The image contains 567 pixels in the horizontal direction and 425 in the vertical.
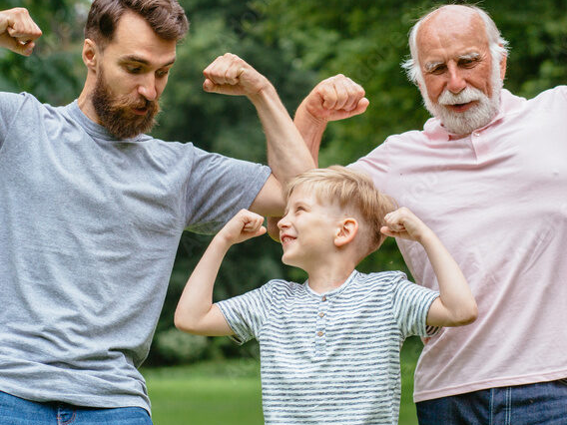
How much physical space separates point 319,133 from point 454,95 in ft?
1.73

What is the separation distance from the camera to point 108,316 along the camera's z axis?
119 inches

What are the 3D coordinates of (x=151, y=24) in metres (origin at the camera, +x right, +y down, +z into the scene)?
(-0.38, -0.54, 3.16)

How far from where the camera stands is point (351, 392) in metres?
3.04

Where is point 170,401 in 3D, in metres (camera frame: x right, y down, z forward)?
(-2.27, 3.80, 22.29)

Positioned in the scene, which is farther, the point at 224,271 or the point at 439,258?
the point at 224,271

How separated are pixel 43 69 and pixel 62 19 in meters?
2.64

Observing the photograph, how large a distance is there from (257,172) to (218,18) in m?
25.1

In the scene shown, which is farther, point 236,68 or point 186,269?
point 186,269

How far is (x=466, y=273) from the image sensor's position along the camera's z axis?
3.25 metres

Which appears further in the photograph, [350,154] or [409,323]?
[350,154]

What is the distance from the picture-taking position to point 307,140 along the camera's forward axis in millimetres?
3688

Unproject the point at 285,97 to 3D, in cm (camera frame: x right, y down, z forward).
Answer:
(6, -288, 2751)

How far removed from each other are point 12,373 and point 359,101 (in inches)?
54.3

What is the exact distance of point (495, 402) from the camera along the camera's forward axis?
10.4 feet

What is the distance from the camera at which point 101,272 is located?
303cm

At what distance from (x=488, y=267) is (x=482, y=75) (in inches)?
24.3

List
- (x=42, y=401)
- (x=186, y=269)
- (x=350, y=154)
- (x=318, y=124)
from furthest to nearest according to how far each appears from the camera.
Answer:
(x=186, y=269) → (x=350, y=154) → (x=318, y=124) → (x=42, y=401)

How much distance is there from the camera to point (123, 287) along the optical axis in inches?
121

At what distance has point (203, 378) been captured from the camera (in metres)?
32.3

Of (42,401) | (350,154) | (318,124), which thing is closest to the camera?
(42,401)

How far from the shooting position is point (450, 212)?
131 inches

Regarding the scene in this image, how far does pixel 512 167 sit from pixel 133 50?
3.84 feet
